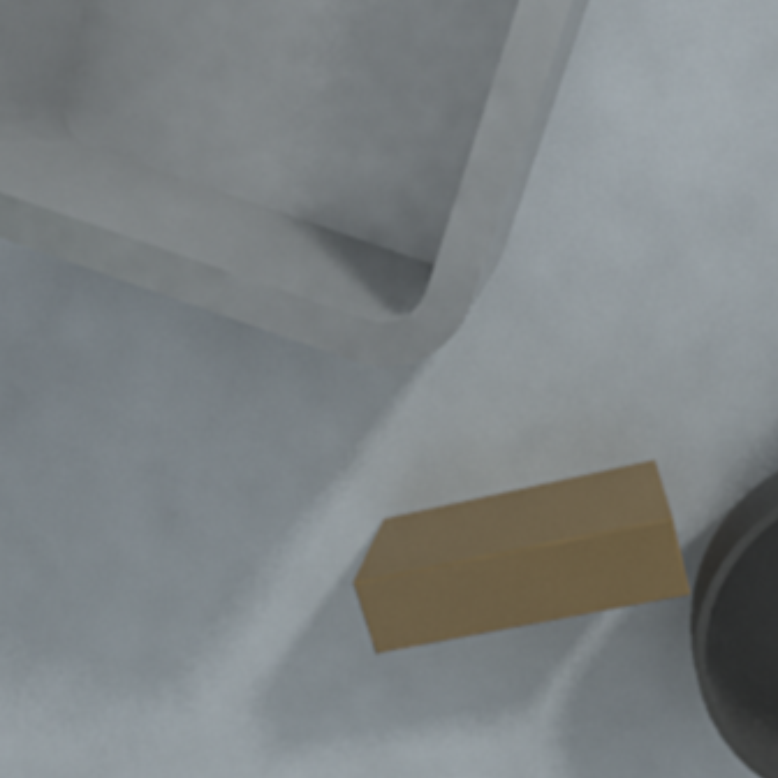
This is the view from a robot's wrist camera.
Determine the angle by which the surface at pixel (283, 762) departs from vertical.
Approx. 90 degrees.
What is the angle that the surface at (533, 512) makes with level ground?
Approx. 90 degrees.
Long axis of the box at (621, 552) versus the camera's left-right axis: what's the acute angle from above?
Approx. 16 degrees.
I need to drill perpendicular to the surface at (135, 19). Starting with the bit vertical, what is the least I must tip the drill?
Approx. 0 degrees.
